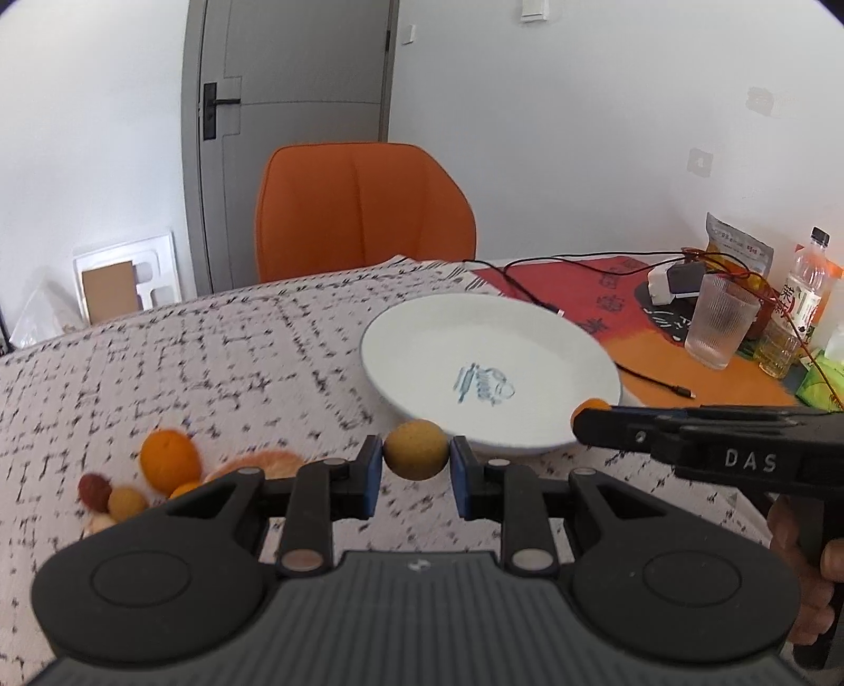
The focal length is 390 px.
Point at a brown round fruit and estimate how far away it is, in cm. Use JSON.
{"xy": [414, 446], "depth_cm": 13.1}
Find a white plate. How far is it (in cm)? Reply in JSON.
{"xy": [502, 372], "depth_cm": 33.2}
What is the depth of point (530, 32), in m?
0.788
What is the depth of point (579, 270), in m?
0.620
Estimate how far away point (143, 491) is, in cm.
19.1
